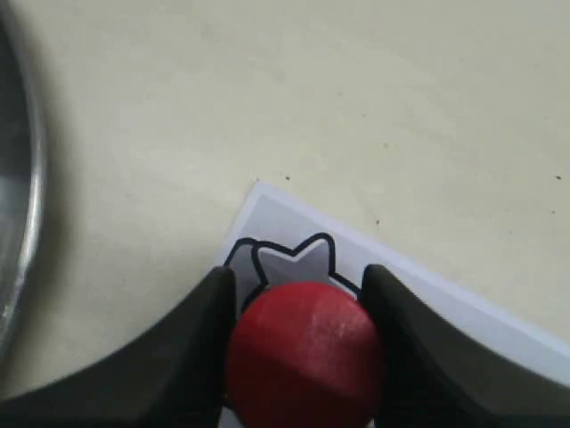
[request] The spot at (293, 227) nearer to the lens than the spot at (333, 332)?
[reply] No
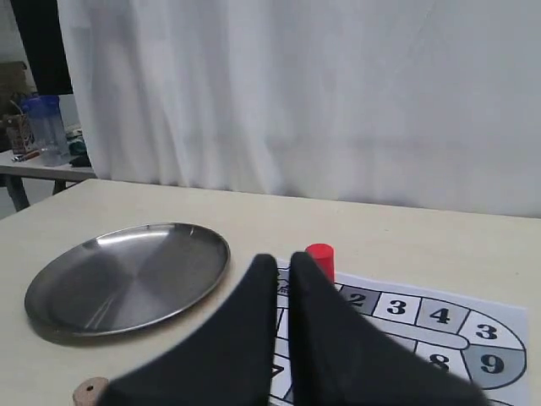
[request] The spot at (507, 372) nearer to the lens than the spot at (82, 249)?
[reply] Yes
